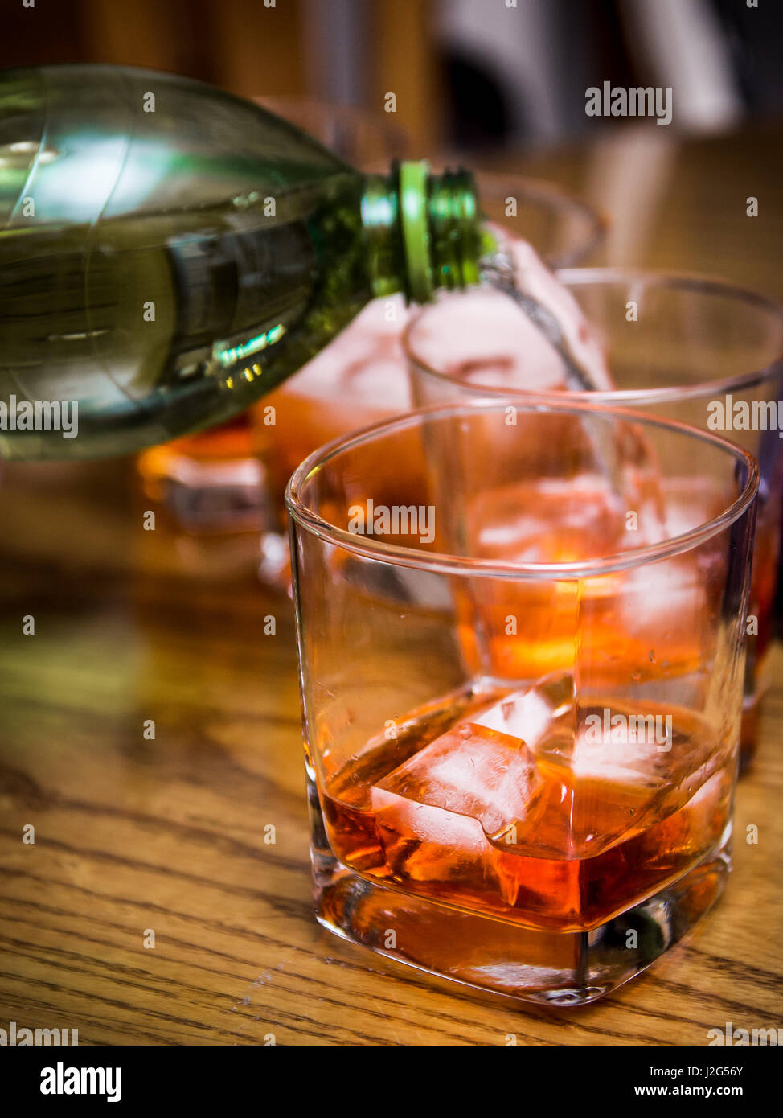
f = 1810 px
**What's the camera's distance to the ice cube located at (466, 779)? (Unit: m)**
0.322 metres

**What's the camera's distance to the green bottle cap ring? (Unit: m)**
0.390 metres

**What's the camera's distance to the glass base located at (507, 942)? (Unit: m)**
0.319 metres

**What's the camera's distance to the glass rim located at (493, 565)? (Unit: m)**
0.297 metres

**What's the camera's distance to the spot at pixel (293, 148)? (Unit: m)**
0.413 metres

